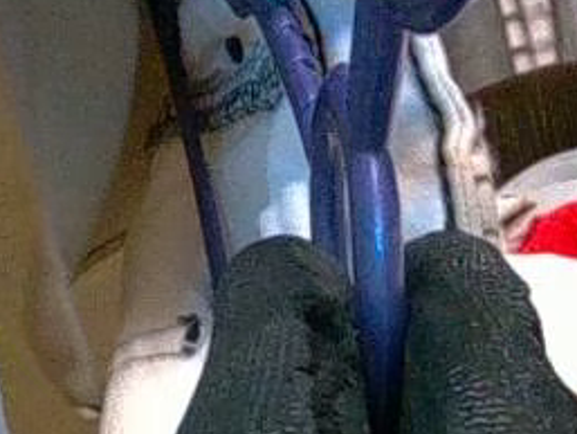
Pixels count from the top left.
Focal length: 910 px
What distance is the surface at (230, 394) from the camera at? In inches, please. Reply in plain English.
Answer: The camera sees the surface at (230, 394) at a depth of 2.6in.
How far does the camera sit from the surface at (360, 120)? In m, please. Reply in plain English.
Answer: Measured from the camera, the surface at (360, 120) is 0.089m away.
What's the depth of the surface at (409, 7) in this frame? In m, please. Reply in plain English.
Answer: Seen from the camera, the surface at (409, 7) lies at a depth of 0.069m.
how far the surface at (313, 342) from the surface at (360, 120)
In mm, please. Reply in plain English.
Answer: The distance separating the surface at (313, 342) and the surface at (360, 120) is roughly 26mm.
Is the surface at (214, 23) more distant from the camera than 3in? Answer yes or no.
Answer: yes
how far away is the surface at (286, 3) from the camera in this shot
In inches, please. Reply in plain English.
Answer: Measured from the camera, the surface at (286, 3) is 4.7in away.
